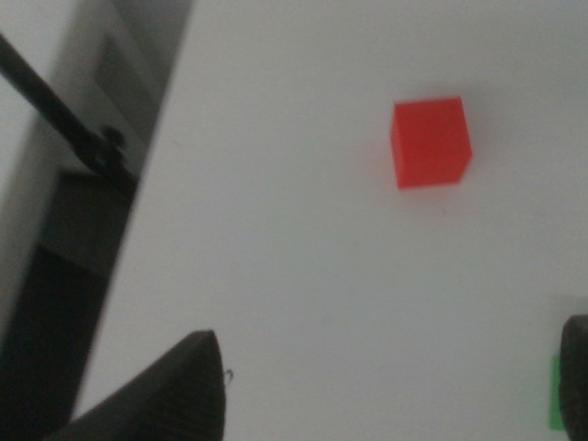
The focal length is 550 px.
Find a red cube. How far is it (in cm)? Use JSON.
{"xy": [430, 142], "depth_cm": 38.5}
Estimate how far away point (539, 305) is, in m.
0.400
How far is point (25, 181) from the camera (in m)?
0.434
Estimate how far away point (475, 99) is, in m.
0.463
